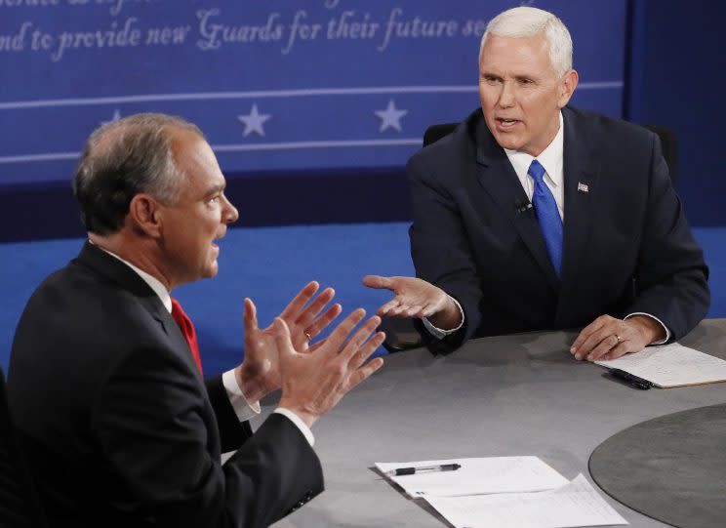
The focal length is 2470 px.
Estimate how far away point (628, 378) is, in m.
5.30
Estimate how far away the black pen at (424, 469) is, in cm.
436.7
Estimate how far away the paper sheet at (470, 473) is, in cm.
431.2
